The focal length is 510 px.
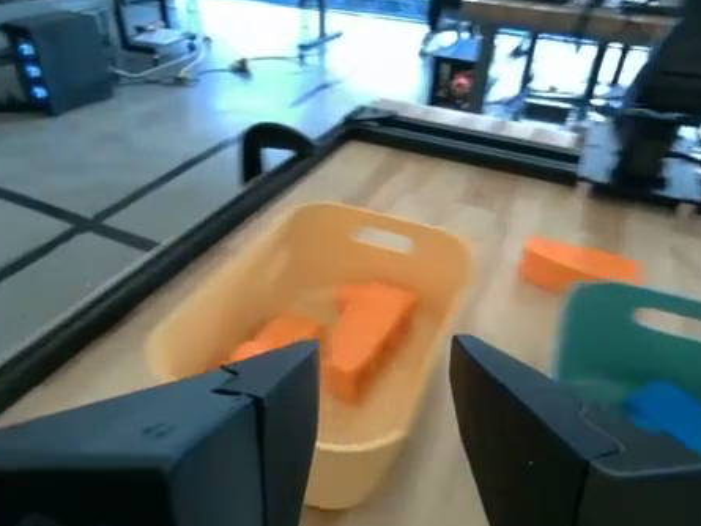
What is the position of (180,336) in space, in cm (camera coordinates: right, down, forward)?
(-9.8, 4.2, 28.9)

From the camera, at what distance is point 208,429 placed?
5.0cm

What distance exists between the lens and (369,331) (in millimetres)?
349

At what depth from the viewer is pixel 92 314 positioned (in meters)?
0.38

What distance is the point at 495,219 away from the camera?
55.4cm

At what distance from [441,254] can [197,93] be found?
3386 millimetres

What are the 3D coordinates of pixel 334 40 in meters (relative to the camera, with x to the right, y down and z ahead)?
(-0.134, -1.850, 4.247)

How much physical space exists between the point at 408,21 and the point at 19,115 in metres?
3.08

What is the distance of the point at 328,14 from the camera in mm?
4497

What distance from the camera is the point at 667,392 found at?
1.048 feet

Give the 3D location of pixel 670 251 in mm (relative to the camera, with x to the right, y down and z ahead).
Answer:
(321, -12, 517)

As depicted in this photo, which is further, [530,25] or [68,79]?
[68,79]

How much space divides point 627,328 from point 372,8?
4.47 meters

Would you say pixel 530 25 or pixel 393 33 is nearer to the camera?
pixel 530 25

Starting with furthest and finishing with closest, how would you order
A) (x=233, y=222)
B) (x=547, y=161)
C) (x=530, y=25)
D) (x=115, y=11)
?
(x=115, y=11) > (x=530, y=25) > (x=547, y=161) > (x=233, y=222)

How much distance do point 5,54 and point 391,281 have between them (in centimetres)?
357.6

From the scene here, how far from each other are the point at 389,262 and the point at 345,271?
0.04m

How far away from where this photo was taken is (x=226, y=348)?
33.3 cm

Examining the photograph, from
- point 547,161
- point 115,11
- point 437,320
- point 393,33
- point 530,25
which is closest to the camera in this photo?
point 437,320

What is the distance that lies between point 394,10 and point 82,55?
2.45m

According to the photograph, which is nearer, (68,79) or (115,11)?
(68,79)

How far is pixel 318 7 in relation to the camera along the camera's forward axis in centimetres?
422.6

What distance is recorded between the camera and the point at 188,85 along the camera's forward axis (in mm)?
3496
